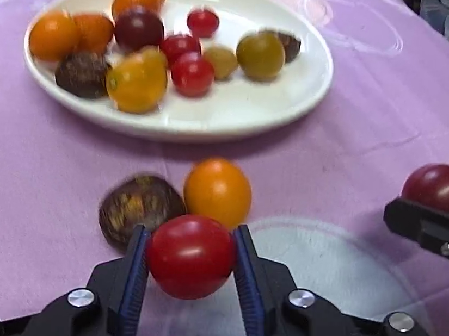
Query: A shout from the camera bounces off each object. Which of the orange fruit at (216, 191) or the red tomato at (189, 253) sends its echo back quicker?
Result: the red tomato
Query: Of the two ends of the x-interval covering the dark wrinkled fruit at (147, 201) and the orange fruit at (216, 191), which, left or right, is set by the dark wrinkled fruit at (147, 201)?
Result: left
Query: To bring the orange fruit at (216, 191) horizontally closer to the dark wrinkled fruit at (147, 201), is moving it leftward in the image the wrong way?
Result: no
